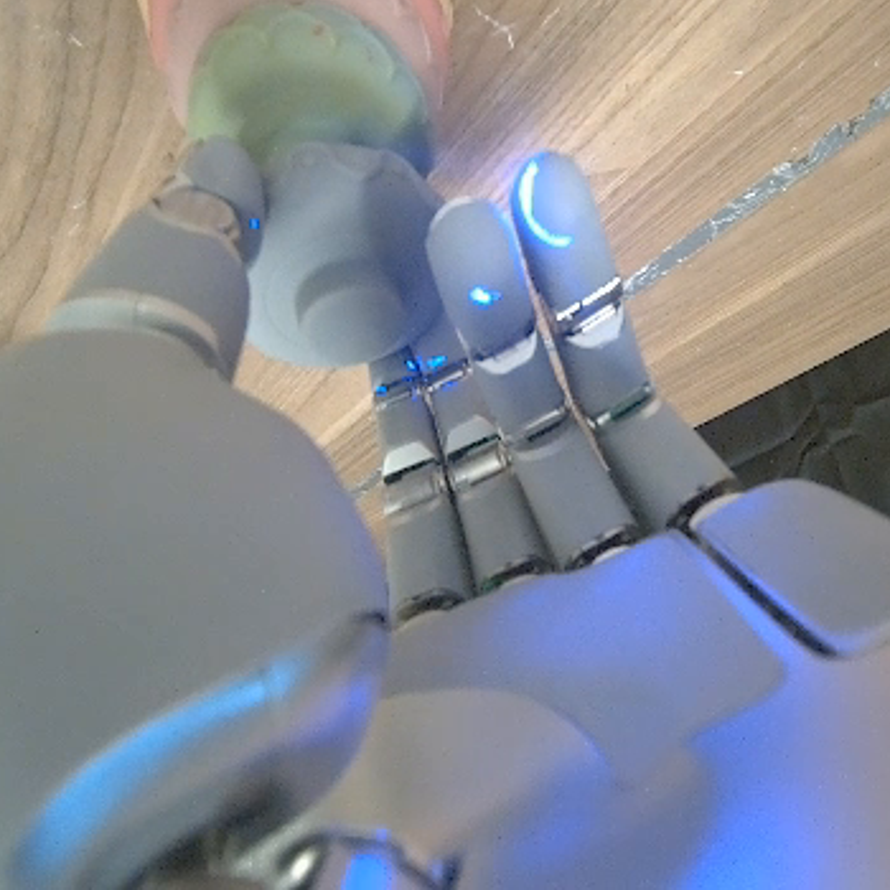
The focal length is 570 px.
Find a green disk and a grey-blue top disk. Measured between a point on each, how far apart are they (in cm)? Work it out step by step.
Green disk: pixel (306, 90), depth ≈ 13.3 cm
Grey-blue top disk: pixel (324, 268), depth ≈ 12.3 cm
Offset across the image ≈ 4.2 cm
Depth offset = 13.3 − 12.3 = 1.0 cm
Straight-line distance = √(offset across the image² + depth offset²) = √(4.2² + 1.0²) = 4.3 cm
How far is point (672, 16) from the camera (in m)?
0.212
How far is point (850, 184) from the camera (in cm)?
31.2
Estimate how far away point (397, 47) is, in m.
0.147
